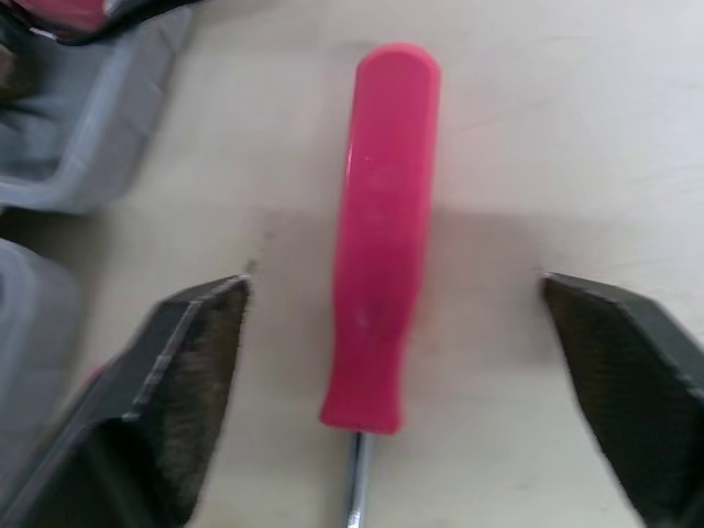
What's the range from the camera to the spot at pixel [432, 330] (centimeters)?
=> 10.6 cm
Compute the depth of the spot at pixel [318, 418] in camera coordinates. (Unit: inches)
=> 4.0 in
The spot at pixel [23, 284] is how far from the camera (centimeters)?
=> 9.6 cm
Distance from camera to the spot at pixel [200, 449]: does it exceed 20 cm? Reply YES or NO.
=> NO
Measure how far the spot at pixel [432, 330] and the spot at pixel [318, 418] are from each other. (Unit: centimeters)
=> 3.5 cm
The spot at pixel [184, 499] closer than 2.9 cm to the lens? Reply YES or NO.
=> NO
